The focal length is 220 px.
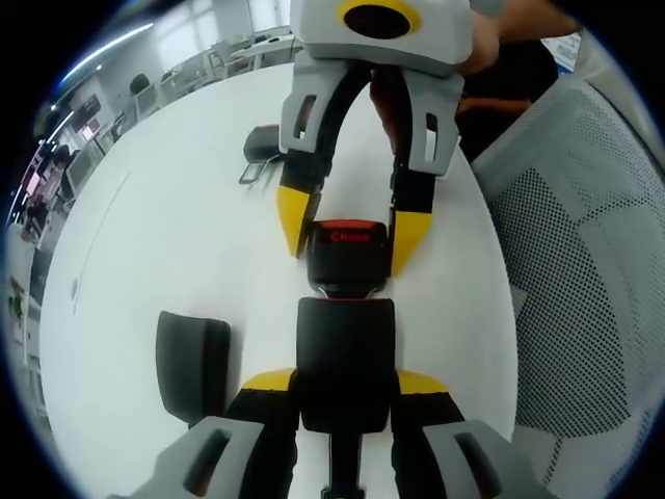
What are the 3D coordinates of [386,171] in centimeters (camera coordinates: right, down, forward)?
(4.2, -9.0, 19.3)

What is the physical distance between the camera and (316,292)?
145 mm

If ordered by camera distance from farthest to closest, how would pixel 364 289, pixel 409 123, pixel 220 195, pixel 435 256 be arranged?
pixel 220 195, pixel 435 256, pixel 364 289, pixel 409 123

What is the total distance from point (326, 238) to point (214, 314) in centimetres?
9.9

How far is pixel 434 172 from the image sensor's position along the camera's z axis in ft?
0.34

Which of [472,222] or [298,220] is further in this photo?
[472,222]

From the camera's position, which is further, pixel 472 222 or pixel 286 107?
pixel 472 222

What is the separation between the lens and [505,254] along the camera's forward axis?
18.0 centimetres

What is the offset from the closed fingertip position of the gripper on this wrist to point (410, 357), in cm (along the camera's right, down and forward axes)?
(4.0, 0.0, 1.1)

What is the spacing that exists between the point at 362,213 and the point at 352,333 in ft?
0.34

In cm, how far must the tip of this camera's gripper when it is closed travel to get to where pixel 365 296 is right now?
4.4

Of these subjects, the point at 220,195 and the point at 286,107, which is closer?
the point at 286,107

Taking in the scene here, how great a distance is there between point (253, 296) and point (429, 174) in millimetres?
137

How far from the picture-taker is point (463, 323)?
13.4cm

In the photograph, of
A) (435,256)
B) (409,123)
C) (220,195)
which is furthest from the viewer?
(220,195)

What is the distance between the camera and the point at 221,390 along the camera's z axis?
11.1cm

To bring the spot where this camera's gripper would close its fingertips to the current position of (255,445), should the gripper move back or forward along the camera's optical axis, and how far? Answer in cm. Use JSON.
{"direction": "back", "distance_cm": 7.0}

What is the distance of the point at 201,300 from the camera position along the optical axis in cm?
14.3

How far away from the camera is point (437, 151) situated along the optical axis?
0.327 ft

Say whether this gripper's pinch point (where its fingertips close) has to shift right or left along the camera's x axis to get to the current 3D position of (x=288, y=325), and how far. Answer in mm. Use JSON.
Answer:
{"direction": "left", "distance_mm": 38}

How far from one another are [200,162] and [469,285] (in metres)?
0.32

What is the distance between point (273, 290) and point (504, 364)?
0.18m

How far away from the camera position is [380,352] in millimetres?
97

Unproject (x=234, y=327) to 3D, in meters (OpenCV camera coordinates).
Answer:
(-0.075, 0.043, 0.135)

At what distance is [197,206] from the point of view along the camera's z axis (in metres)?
0.18

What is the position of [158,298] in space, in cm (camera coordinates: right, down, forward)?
(-16.2, 3.0, 14.3)
